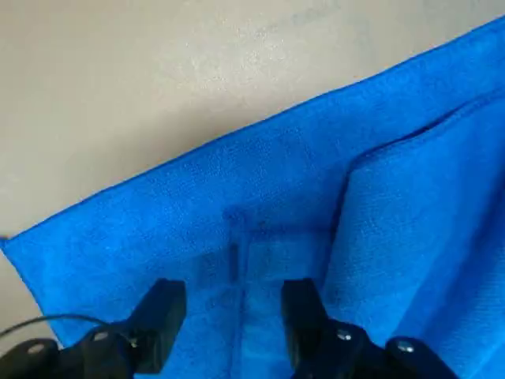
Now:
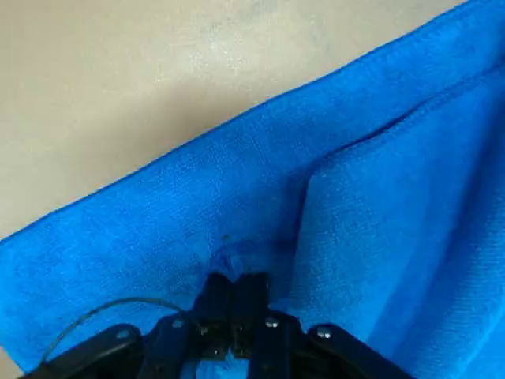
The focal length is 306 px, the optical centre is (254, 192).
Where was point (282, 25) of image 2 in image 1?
[332, 30]
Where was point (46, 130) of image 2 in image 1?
[107, 114]
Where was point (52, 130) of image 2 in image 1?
[112, 114]
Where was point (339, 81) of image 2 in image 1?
[380, 84]
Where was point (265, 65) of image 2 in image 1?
[313, 66]
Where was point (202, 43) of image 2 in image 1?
[257, 41]
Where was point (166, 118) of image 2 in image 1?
[218, 109]
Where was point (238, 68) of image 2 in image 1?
[288, 66]
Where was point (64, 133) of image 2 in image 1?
[123, 117]
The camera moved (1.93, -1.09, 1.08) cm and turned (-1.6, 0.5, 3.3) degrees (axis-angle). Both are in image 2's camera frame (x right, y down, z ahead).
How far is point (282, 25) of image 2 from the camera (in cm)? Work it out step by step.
In image 1: (332, 30)
Lens distortion: small
With the camera's turn undone = (332, 30) rotated by (1.6, -0.5, -3.3) degrees = (321, 15)
Shift in x = 321 - 282 = 39 px
Pixels from centre = 321 - 254 = 67 px
Depth = (focal length × move right - pixels from centre × move ahead) / shift = (306 × 1.93 - 67 × 1.08) / 39 = (590.58 - 72.36) / 39 = 518.22 / 39 = 13.3 cm
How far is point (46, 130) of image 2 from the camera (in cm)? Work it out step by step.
In image 1: (107, 114)
Lens distortion: small
With the camera's turn undone = (107, 114) rotated by (1.6, -0.5, -3.3) degrees = (98, 113)
Shift in x = 98 - 46 = 52 px
Pixels from centre = 98 - 254 = -156 px
Depth = (focal length × move right - pixels from centre × move ahead) / shift = (306 × 1.93 - (-156) × 1.08) / 52 = (590.58 - (-168.48)) / 52 = 759.06 / 52 = 14.6 cm
